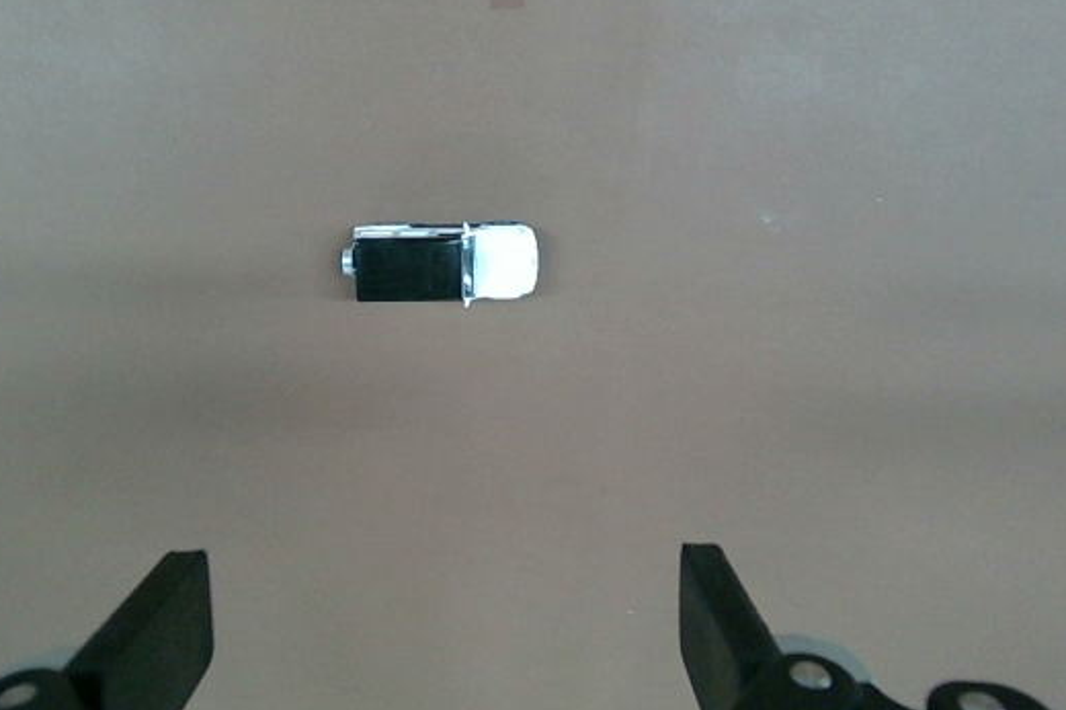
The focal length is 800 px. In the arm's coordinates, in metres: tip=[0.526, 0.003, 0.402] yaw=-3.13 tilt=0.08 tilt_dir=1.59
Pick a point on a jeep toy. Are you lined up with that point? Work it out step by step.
Jeep toy: pixel (443, 265)
Spot straight below the gripper: (485, 261)
Offset right in the picture ≈ -0.027 m
Offset up in the picture ≈ 0.000 m
Picture right, in the arm's axes = (cos(yaw), sin(yaw)) = (cos(-3.13), sin(-3.13)) = (-1.000, -0.012)
Picture up, in the arm's axes = (-sin(yaw), cos(yaw)) = (0.012, -1.000)
Move = offset right · picture right + offset up · picture up = -0.027 · (-1.000, -0.012) + 0.000 · (0.012, -1.000) = (0.027, 0.000) m
New position = tip + move = (0.526, 0.003) + (0.027, 0.000) = (0.553, 0.003) m
Length of the move = √(0.027² + 0.000²) = 0.027 m
Lined up (within 0.02 m)? 0.027 ≥ 0.02, so no
